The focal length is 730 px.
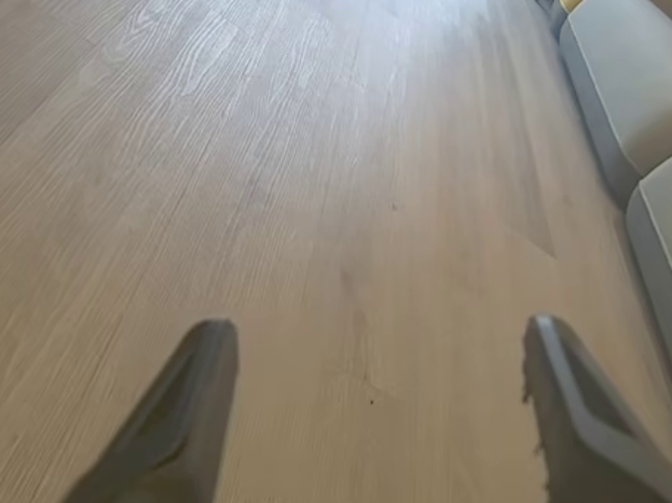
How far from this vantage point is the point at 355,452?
79.5 centimetres

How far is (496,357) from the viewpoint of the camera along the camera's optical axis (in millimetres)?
1086

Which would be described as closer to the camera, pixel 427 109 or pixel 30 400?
pixel 30 400

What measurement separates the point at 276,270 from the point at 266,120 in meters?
0.31

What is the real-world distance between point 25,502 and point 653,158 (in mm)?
1746

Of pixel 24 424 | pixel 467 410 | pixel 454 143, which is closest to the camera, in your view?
pixel 24 424

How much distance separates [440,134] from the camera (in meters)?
1.51

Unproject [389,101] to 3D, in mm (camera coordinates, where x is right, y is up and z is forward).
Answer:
(107, 306, 1463)

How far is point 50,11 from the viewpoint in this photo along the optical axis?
98.6 cm

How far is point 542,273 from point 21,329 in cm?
97.7

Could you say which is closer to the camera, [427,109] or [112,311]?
[112,311]

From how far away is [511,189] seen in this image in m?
1.55

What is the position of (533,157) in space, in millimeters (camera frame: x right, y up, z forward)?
(491, 236, 1767)

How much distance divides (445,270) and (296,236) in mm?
292

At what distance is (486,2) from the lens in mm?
2522

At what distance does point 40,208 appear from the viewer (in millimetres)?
766

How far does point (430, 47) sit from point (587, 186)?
21.75 inches

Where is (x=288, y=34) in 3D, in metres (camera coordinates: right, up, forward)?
(-0.089, 0.408, 1.370)

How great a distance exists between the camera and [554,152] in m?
1.90

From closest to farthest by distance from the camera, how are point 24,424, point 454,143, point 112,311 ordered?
1. point 24,424
2. point 112,311
3. point 454,143

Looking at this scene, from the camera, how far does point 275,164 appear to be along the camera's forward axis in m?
1.07

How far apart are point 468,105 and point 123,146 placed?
103.0 centimetres
